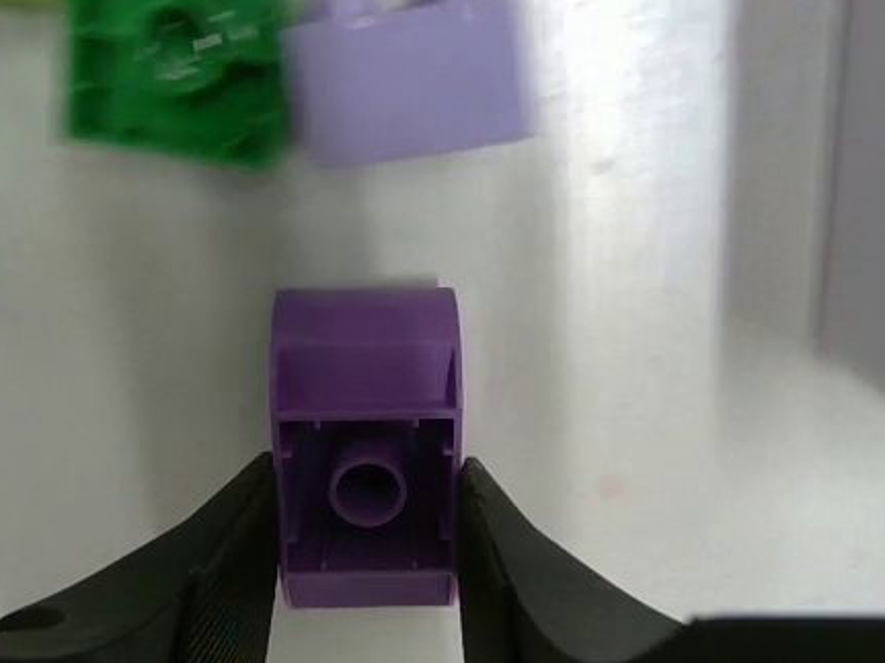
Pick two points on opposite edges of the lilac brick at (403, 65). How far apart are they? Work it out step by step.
Physical span ≈ 3.2 cm
Edge pixels: (289, 80), (525, 50)
Span in the image = √((525 - 289)² + (80 - 50)²) = 238 px
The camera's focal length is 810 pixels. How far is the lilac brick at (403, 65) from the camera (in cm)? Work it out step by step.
Depth = focal length × physical span / span in the image = 810 × 3.2 / 238 = 10.9 cm
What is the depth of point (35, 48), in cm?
13.2
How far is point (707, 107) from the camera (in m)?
0.141
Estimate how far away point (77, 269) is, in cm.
14.6
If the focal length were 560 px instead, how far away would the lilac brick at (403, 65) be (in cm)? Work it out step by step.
Depth = focal length × physical span / span in the image = 560 × 3.2 / 238 = 7.5 cm
